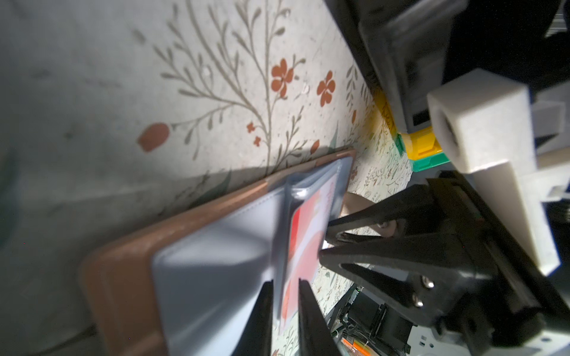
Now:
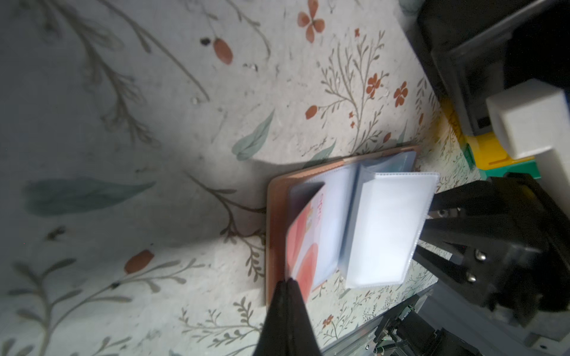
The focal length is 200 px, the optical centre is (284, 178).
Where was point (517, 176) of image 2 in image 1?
[450, 176]
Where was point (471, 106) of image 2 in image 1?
[408, 103]
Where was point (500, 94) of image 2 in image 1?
[445, 89]
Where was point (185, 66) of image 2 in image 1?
out of view
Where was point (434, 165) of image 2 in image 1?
[371, 162]
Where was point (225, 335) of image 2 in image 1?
out of view
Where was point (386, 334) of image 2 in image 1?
[338, 322]
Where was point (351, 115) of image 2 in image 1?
[251, 127]
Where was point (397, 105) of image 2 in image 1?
[323, 104]
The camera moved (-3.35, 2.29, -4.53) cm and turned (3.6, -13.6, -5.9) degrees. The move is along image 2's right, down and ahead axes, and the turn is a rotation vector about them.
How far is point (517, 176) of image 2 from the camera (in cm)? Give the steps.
Match in image 1: (450, 176)
Lens distortion: small
With the camera's turn undone = (450, 176) rotated by (-3.6, 13.6, 5.9) degrees = (552, 215)
Shift in y = 215 - 176 = 39 px
Pixels from centre = 215 - 178 = 37 px
Depth = (focal length × move down - pixels from centre × move ahead) / shift = (200 × 2.29 - 37 × (-4.53)) / 39 = (458 - (-167.61)) / 39 = 625.61 / 39 = 16.0 cm
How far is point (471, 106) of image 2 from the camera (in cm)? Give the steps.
Match in image 1: (408, 103)
Lens distortion: small
With the camera's turn undone = (408, 103) rotated by (-3.6, 13.6, 5.9) degrees = (491, 121)
Shift in x = 491 - 471 = 20 px
Pixels from centre = 491 - 284 = 207 px
Depth = (focal length × move right - pixels from centre × move ahead) / shift = (200 × (-3.35) - 207 × (-4.53)) / 20 = (-670 - (-937.71)) / 20 = 267.71 / 20 = 13.4 cm
